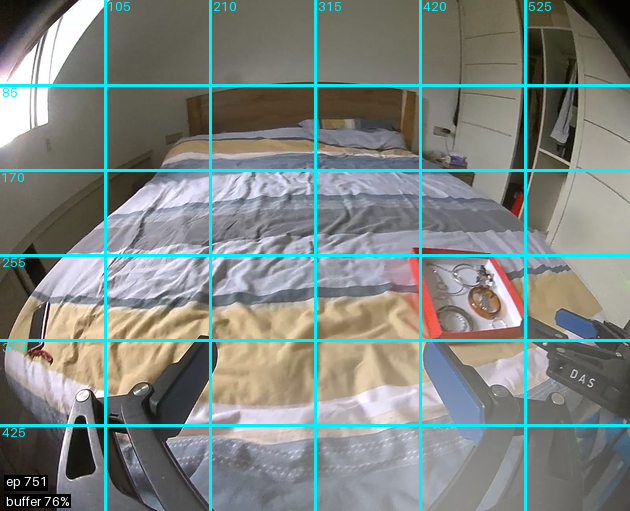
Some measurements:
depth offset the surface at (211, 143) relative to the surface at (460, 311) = 0.9 m.
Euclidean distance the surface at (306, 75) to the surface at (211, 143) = 0.9 m.
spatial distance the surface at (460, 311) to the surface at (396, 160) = 1.1 m.
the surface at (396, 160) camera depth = 1.2 m.
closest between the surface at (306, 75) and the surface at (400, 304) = The surface at (400, 304).
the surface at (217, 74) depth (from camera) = 1.3 m.
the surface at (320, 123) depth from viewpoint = 1.6 m.
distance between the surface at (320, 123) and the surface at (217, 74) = 1.0 m.
